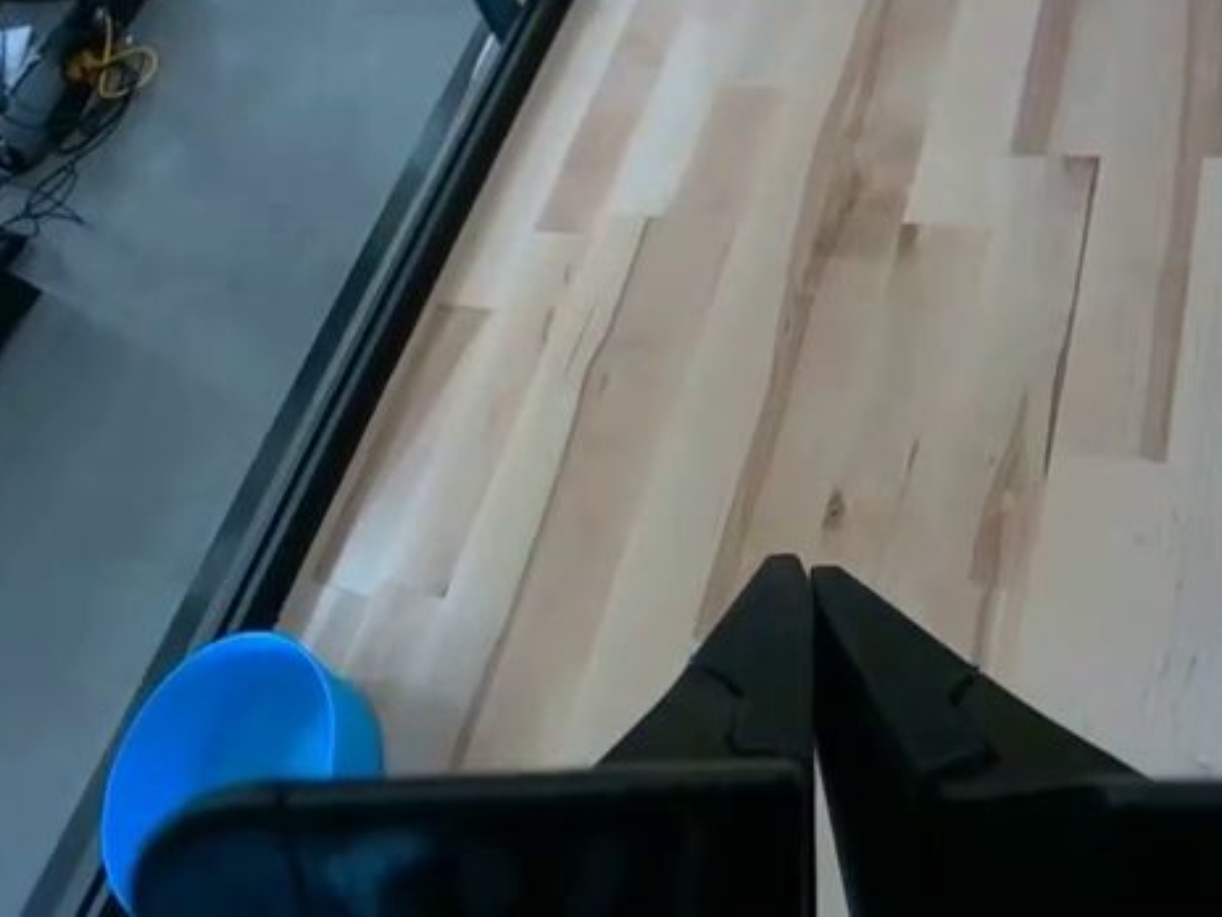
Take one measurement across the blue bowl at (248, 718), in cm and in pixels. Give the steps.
Real size ≈ 12.1 cm
Edges: (104, 811), (343, 683)
Apparent size = sqrt((343 - 104)^2 + (811 - 683)^2) = 271 px
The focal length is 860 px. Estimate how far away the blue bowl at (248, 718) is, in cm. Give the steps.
Distance = focal length * real size / apparent size = 860 * 12.1 / 271 = 38.4 cm
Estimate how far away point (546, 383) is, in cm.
45.6
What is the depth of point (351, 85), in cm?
230.8
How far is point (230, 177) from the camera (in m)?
2.308
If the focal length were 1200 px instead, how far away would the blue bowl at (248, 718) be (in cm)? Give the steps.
Distance = focal length * real size / apparent size = 1200 * 12.1 / 271 = 53.6 cm
